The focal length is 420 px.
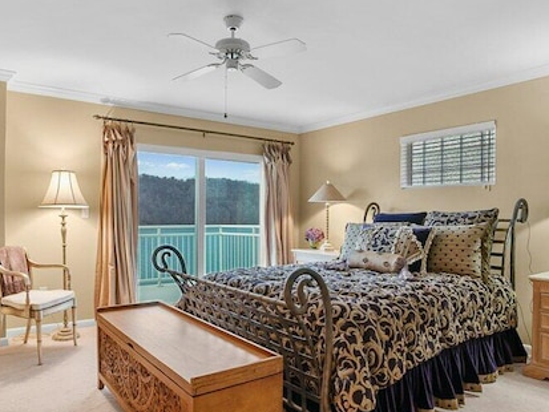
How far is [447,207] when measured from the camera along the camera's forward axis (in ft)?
15.2

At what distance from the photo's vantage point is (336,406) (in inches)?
84.5

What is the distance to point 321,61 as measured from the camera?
3.68 meters

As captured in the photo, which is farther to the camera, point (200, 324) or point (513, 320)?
point (513, 320)

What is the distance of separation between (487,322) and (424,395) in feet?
3.06

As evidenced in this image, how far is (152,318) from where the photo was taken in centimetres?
278

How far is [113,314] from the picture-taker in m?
2.86

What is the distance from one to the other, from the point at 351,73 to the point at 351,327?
2596 mm

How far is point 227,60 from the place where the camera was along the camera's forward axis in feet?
9.32

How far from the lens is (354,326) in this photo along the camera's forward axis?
7.40 feet

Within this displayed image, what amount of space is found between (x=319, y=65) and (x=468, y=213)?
74.1 inches

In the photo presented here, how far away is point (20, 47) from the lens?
3.14 metres

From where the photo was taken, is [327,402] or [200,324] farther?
[200,324]

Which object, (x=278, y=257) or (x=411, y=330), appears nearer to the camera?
(x=411, y=330)

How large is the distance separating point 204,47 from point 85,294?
9.74 feet

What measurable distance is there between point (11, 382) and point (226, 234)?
3.30 m

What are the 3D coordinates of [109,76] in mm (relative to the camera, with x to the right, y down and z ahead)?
(-1595, -1248, 3903)

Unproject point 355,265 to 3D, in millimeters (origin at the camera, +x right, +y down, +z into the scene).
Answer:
(671, 504, 3608)

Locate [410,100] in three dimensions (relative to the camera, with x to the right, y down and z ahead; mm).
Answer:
(1506, -1189, 4919)

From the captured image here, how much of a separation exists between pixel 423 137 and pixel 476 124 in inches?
22.2

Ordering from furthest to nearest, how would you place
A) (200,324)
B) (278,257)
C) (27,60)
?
1. (278,257)
2. (27,60)
3. (200,324)

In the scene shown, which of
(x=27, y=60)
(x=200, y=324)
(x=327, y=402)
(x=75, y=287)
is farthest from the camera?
(x=75, y=287)

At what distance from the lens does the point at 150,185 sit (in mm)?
5016
